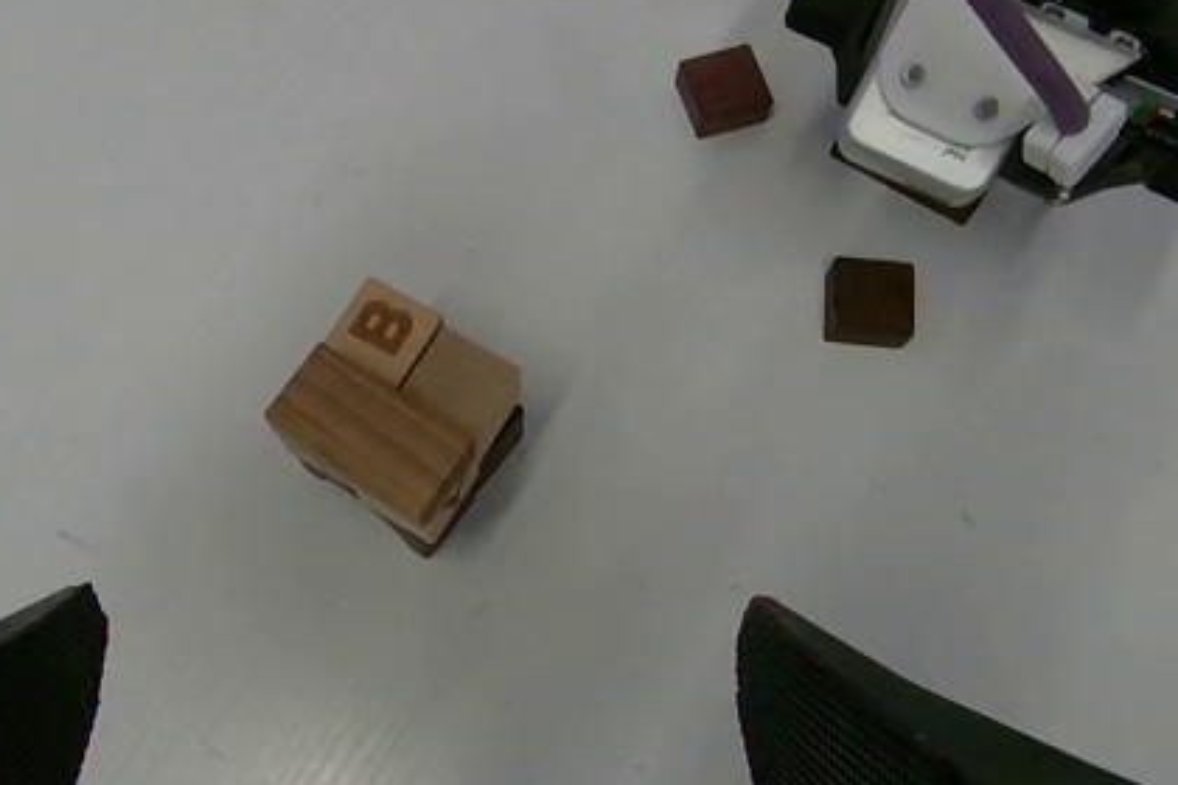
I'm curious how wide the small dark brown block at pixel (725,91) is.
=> About 3 cm.
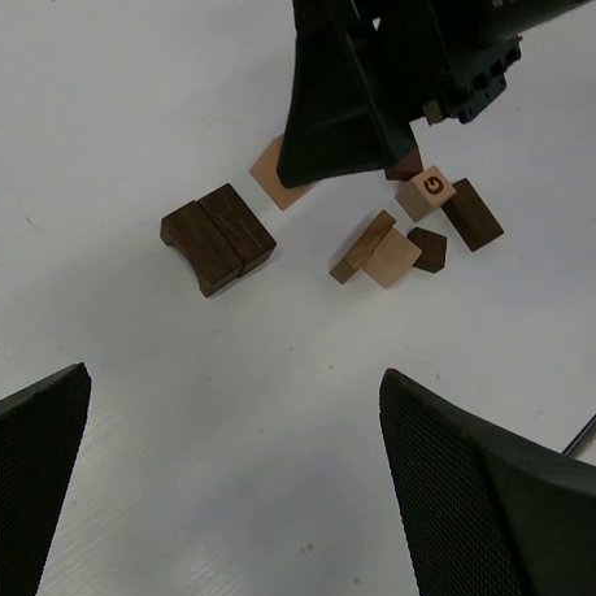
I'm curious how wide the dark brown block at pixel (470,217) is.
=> About 3 cm.
